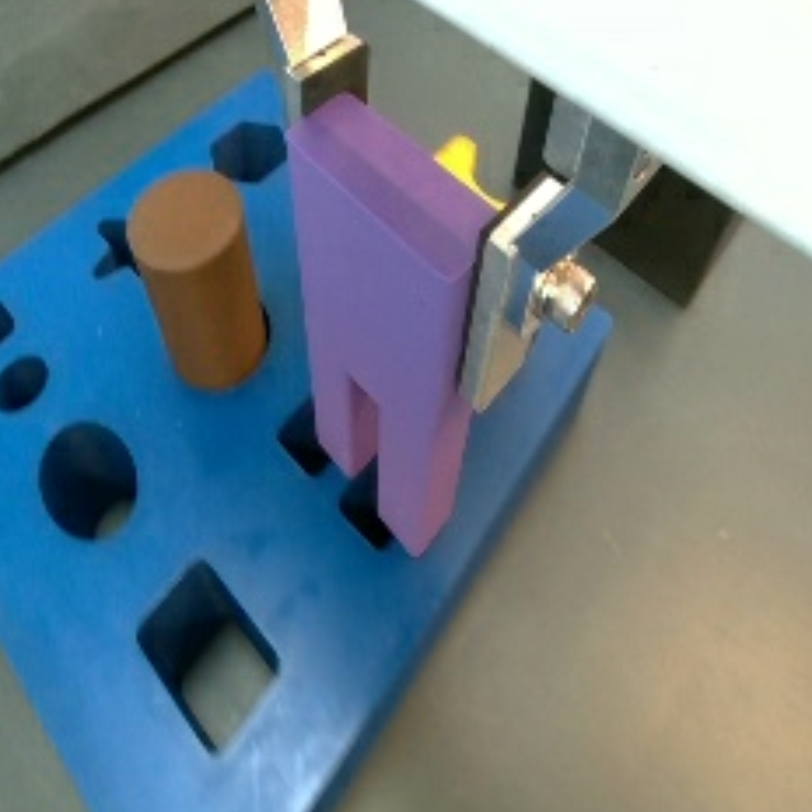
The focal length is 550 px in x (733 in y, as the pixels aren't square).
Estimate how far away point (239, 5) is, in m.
0.44
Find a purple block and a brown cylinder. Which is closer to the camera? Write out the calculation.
Purple block: at (386, 236), depth ~ 12.1 cm
Brown cylinder: at (190, 243), depth ~ 18.7 cm
Depths: 12.1 < 18.7
Answer: purple block
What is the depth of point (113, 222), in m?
0.27
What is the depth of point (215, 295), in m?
0.19
